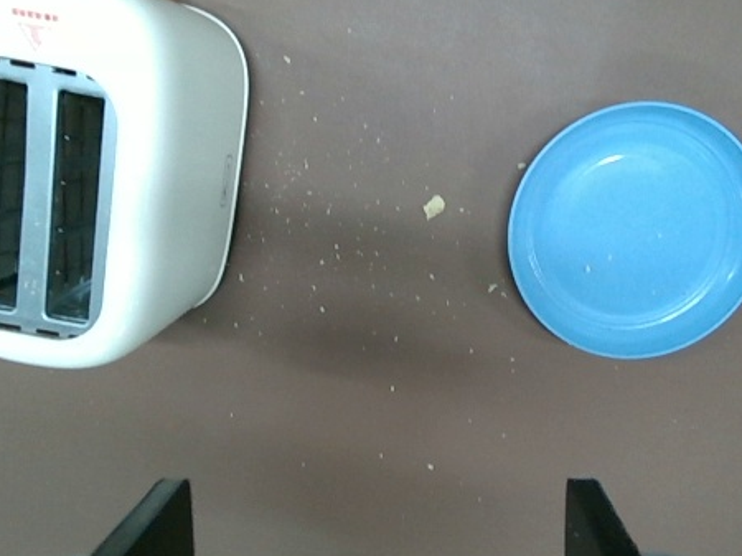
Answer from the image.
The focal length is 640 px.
[request] Calculate the end-effector-frame translation, excluding approach, that aligns the gripper with the toaster.
A) right: 6.6 inches, down: 5.1 inches
B) right: 6.6 inches, up: 5.1 inches
C) left: 6.6 inches, down: 5.1 inches
D) left: 6.6 inches, up: 5.1 inches
[reply] D
[request] What move do the gripper fingers need, in their own frame, to reach the blue plate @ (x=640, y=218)?
A) left: 7.1 inches, up: 2.3 inches, forward: 13.4 inches
B) left: 7.1 inches, down: 2.3 inches, forward: 13.4 inches
C) right: 7.1 inches, down: 2.3 inches, forward: 13.4 inches
D) right: 7.1 inches, up: 2.3 inches, forward: 13.4 inches
[reply] D
